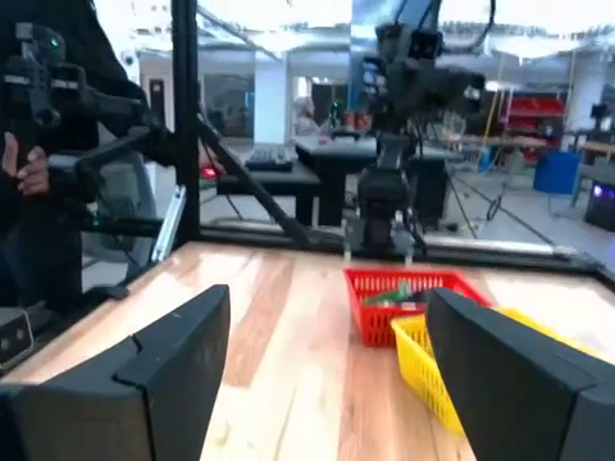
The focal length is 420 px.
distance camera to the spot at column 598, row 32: 162.8 inches.
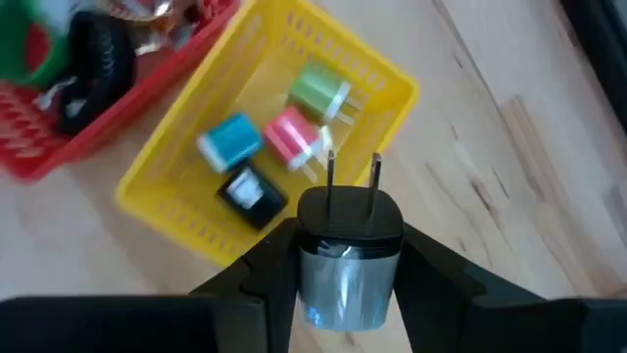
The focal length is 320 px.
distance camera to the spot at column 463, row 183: 10.2 inches.
